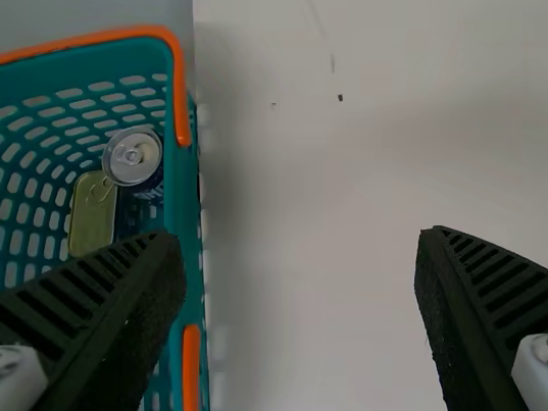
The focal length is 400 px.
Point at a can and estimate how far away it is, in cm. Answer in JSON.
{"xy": [133, 157], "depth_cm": 33.5}
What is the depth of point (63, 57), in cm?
34.7
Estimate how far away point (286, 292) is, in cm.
30.3
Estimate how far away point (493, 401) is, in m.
0.065
